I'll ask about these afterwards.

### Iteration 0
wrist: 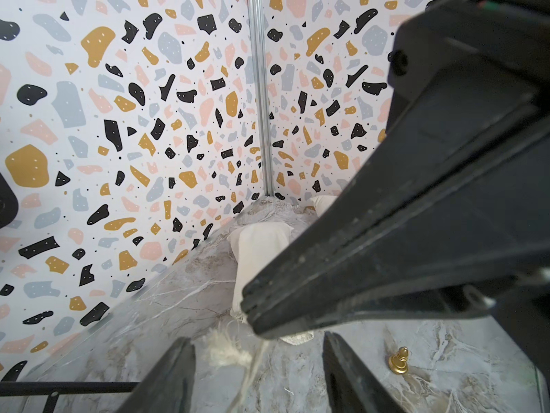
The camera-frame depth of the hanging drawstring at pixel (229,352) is 42.4 centimetres.
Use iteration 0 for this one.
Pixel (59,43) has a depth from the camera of 36.3 centimetres.
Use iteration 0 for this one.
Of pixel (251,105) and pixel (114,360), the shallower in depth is pixel (114,360).

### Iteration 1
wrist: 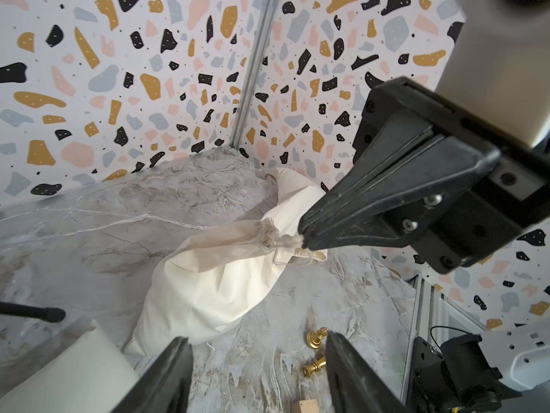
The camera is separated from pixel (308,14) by 62.1 centimetres.

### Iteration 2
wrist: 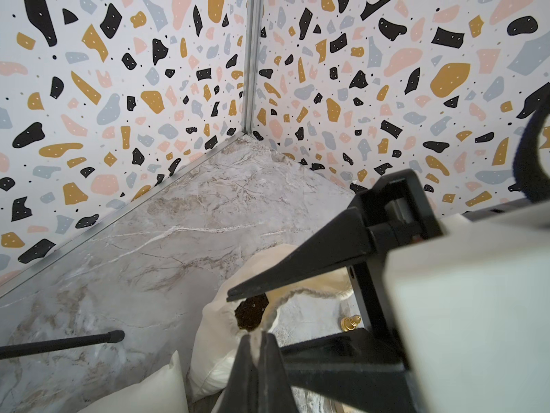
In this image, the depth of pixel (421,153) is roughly 61.6 centimetres.
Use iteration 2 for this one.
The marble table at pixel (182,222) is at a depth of 53.2 centimetres.
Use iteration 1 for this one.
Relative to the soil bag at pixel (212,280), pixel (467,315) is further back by 41.0 centimetres.
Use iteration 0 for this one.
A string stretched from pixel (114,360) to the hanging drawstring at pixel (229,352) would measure 22.2 centimetres.
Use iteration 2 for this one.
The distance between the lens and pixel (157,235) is 49.7 centimetres.
